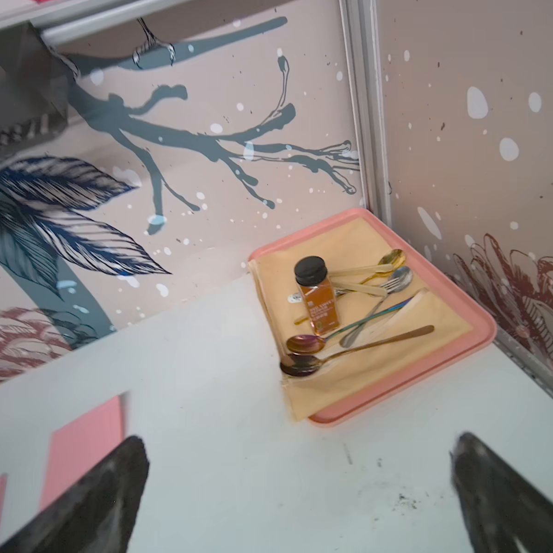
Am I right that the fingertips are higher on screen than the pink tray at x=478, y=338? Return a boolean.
False
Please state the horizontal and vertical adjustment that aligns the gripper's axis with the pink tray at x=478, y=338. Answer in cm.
22.1 centimetres to the right / 15.2 centimetres down
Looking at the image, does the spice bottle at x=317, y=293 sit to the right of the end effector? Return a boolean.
True
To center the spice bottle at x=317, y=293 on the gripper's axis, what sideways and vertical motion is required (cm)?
2.5 centimetres to the right / 11.8 centimetres down
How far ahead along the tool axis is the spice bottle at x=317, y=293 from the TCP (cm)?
29.1 centimetres
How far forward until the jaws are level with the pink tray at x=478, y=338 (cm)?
25.0 centimetres
